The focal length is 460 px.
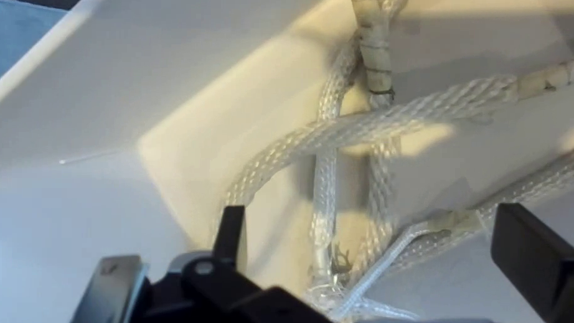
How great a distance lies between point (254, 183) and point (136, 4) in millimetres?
158

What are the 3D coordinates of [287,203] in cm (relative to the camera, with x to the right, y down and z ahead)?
(0.0, 2.9, 31.3)

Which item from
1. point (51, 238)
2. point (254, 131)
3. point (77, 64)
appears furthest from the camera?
point (254, 131)

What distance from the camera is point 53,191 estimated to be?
0.272 metres

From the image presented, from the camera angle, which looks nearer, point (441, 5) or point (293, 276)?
point (441, 5)

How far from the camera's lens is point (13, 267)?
23.4 cm

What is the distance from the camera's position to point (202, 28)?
9.08 inches

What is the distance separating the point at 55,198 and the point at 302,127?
0.515 ft

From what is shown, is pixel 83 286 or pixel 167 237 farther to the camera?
pixel 167 237

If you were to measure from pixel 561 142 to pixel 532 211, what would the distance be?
1.72 inches

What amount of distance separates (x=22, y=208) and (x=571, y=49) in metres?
0.320

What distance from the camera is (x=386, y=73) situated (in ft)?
0.903

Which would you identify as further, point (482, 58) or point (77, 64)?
point (482, 58)

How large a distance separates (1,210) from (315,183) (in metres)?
0.179

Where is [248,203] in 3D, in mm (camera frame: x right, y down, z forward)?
(-27, 29, 316)

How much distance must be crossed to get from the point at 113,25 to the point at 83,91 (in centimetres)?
5.0

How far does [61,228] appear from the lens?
0.267 meters

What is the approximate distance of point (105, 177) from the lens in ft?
1.008

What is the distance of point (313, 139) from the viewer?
11.48 inches

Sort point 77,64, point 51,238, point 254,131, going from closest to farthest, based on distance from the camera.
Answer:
point 77,64
point 51,238
point 254,131

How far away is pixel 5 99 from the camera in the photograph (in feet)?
0.601

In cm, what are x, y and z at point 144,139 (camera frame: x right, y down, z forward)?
(-10.1, -1.6, 32.7)

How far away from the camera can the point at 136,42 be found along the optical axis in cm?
20.5
